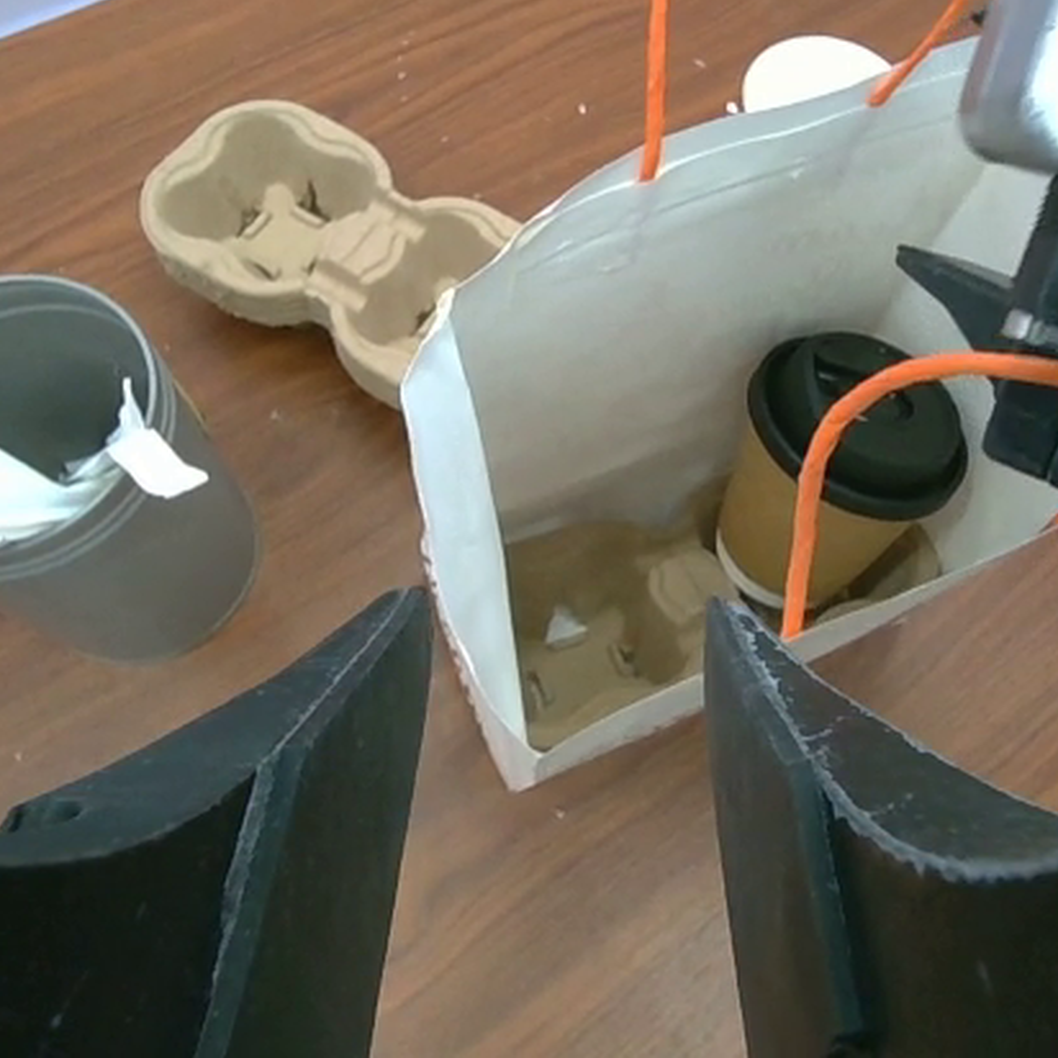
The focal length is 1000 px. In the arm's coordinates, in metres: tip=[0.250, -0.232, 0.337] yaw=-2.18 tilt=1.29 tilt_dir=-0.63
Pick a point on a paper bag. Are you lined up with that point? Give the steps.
Paper bag: at (579, 376)
Going straight down, the gripper lands at: (535, 821)
Offset right in the image ~ 0.010 m
Offset up in the image ~ 0.135 m
Image right, in the arm's axes = (cos(yaw), sin(yaw)) = (cos(-2.18), sin(-2.18)) = (-0.572, -0.820)
Image up, in the arm's axes = (-sin(yaw), cos(yaw)) = (0.820, -0.572)
Move = offset right * image right + offset up * image up = 0.010 * (-0.572, -0.820) + 0.135 * (0.820, -0.572) = (0.105, -0.085) m
Goal = tip + move = (0.250, -0.232) + (0.105, -0.085) = (0.355, -0.317) m
Length of the move = sqrt(0.105**2 + (-0.085)**2) = 0.135 m
Lined up (within 0.02 m)? 0.135 >= 0.02, so no
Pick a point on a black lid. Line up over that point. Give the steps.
Black lid: at (897, 466)
Going straight down, the gripper lands at: (535, 821)
Offset right in the image ~ 0.129 m
Offset up in the image ~ 0.113 m
Image right, in the arm's axes = (cos(yaw), sin(yaw)) = (cos(-2.18), sin(-2.18)) = (-0.572, -0.820)
Image up, in the arm's axes = (-sin(yaw), cos(yaw)) = (0.820, -0.572)
Move = offset right * image right + offset up * image up = 0.129 * (-0.572, -0.820) + 0.113 * (0.820, -0.572) = (0.019, -0.170) m
Goal = tip + move = (0.250, -0.232) + (0.019, -0.170) = (0.269, -0.402) m
Length of the move = sqrt(0.019**2 + (-0.170)**2) = 0.171 m
Lined up before the move (within 0.02 m)? 0.171 >= 0.02, so no
